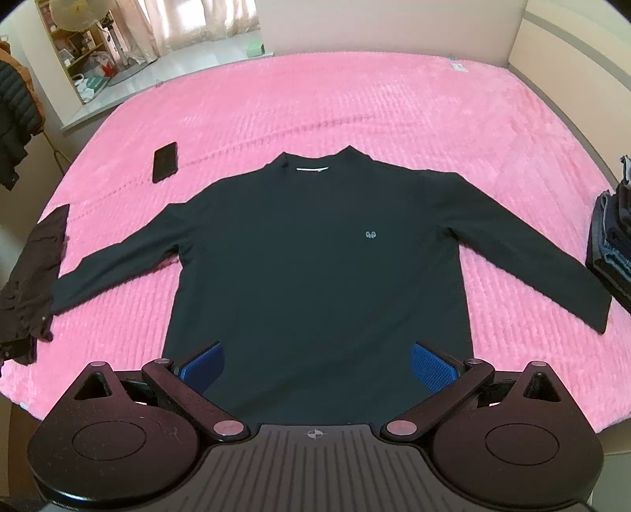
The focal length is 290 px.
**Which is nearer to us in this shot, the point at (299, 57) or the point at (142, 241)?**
The point at (142, 241)

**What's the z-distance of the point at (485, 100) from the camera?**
Approximately 77.5 cm

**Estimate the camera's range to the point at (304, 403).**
Approximately 39.1 cm

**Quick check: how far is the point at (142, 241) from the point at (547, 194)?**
Approximately 96.6 cm

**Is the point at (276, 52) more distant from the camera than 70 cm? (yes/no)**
Yes

